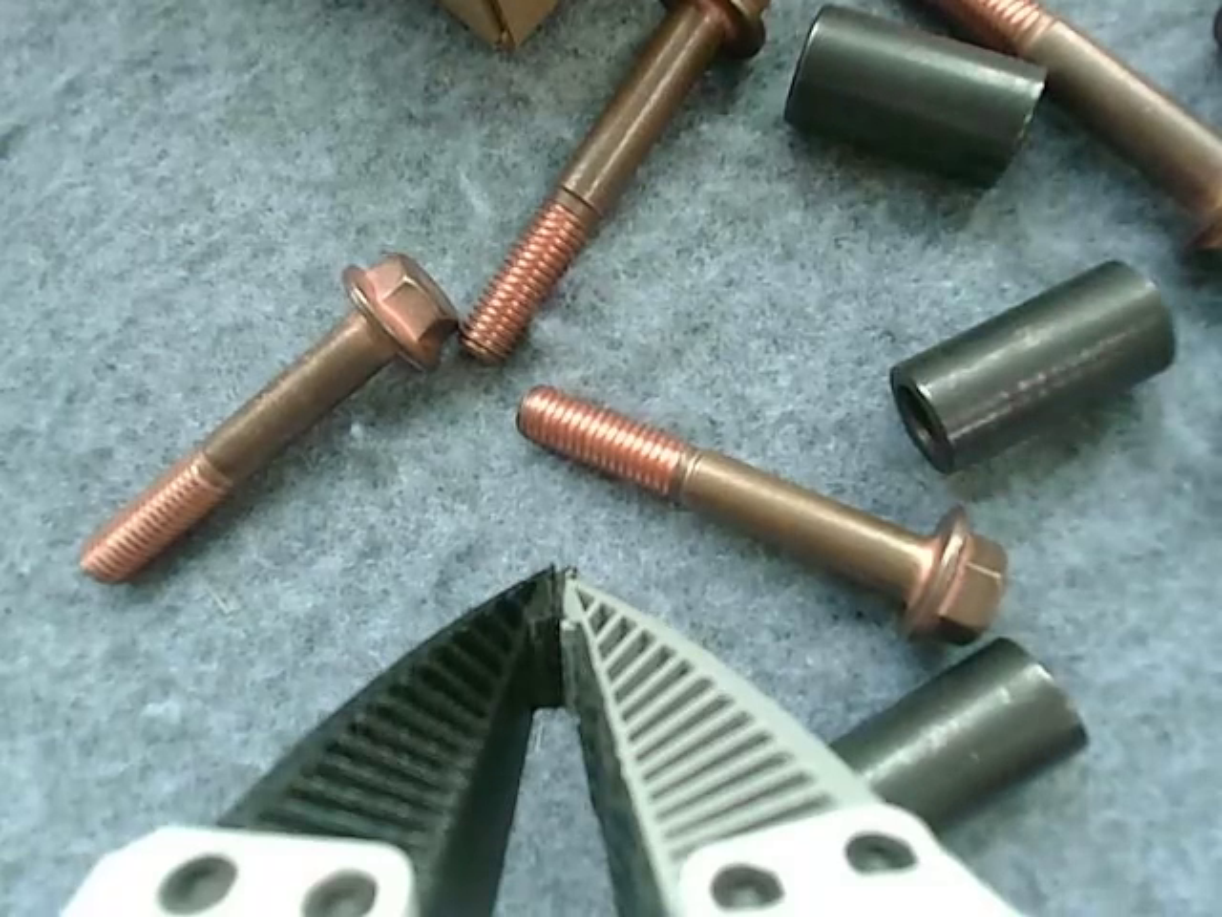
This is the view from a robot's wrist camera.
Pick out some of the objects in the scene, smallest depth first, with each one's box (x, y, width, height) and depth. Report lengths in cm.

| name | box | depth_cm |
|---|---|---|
| black metal cylinder | [832, 638, 254, 191] | 11.6 |
| copper flange bolt | [517, 388, 489, 256] | 11.8 |
| black metal cylinder | [890, 262, 286, 212] | 12.0 |
| copper flange bolt | [924, 0, 298, 250] | 12.6 |
| black metal cylinder | [785, 6, 261, 179] | 12.6 |
| copper flange bolt | [80, 254, 378, 329] | 13.3 |
| copper flange bolt | [460, 0, 309, 363] | 13.6 |

